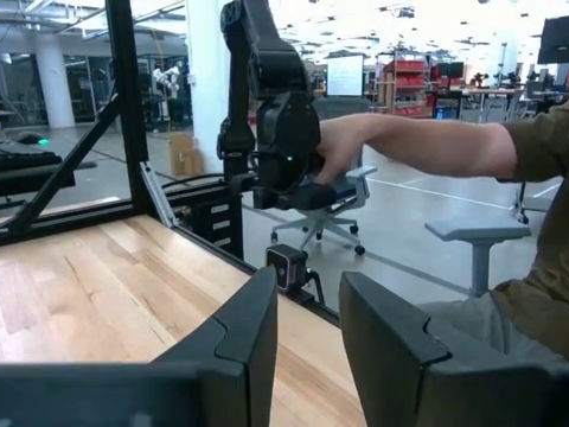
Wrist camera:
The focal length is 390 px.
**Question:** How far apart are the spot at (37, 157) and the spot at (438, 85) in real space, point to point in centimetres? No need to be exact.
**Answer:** In the real scene, the spot at (37, 157) and the spot at (438, 85) are separated by 427 cm, point to point.

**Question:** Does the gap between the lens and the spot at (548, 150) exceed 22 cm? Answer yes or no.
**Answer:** yes

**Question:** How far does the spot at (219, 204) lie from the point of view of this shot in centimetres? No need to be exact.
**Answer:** Measured from the camera, the spot at (219, 204) is 92 cm away.

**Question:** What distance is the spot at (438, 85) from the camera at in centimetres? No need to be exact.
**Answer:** From the viewpoint of this photo, the spot at (438, 85) is 430 cm away.

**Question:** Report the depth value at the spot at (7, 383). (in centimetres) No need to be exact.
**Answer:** From where the picture was taken, the spot at (7, 383) is about 3 cm away.

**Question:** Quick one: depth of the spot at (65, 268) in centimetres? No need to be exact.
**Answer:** The image puts the spot at (65, 268) at a depth of 55 cm.

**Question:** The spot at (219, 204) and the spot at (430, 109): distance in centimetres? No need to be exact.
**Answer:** The spot at (219, 204) and the spot at (430, 109) are 402 cm apart.

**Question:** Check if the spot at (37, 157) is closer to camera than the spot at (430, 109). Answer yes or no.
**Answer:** yes

